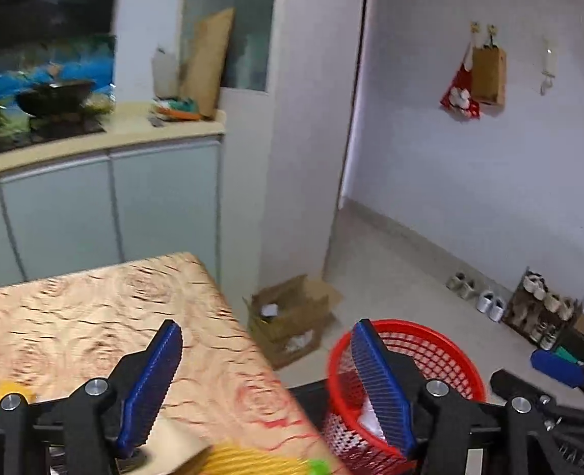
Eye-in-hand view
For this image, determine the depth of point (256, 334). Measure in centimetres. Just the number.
106.0
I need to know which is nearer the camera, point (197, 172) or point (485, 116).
point (197, 172)
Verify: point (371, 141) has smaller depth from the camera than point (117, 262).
no
